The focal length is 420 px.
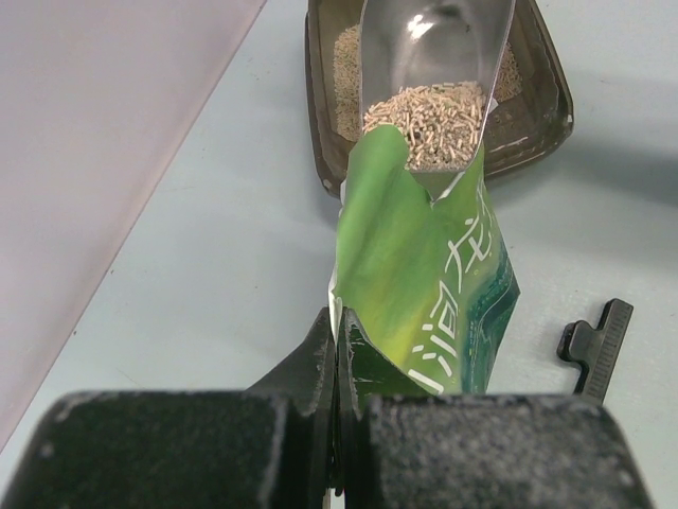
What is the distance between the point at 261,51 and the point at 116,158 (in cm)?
27.9

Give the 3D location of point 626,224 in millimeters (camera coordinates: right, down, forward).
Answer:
(271, -32, 392)

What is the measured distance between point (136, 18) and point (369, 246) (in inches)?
21.99

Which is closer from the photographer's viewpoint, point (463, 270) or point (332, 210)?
point (463, 270)

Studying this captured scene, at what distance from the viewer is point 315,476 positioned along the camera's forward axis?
0.184 ft

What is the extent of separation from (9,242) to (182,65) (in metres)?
0.331

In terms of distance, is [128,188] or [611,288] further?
[128,188]

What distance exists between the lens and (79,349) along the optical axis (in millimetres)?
537

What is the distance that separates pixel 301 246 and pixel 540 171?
0.909 feet

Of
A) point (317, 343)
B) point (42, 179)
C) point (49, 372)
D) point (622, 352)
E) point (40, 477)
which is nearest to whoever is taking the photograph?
point (40, 477)

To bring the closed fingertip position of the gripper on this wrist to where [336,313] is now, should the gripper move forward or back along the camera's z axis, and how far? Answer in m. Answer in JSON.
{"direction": "back", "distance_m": 0.018}

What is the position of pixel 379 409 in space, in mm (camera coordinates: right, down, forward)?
(3, 13, 35)

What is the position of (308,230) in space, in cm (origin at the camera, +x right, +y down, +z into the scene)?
(-4.1, -3.3, 49.8)

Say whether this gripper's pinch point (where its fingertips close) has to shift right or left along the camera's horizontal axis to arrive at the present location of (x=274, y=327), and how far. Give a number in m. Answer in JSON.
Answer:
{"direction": "left", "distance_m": 0.074}

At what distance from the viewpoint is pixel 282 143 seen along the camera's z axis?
1.849 ft

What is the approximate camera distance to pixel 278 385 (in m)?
0.081

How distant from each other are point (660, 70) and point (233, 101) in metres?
0.541

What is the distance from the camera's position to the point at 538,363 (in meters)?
0.371

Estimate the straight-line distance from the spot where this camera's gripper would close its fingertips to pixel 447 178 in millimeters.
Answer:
86

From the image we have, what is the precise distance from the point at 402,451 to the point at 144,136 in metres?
0.647

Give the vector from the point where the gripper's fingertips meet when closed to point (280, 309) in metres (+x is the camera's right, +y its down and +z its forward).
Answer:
(-0.069, 0.041, 0.321)

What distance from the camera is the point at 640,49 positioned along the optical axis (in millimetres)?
456

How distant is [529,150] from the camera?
0.380 metres

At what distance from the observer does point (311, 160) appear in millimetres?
537

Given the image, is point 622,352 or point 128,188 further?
point 128,188

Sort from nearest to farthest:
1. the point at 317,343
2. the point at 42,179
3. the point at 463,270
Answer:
the point at 317,343 → the point at 463,270 → the point at 42,179

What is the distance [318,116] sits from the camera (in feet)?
1.483
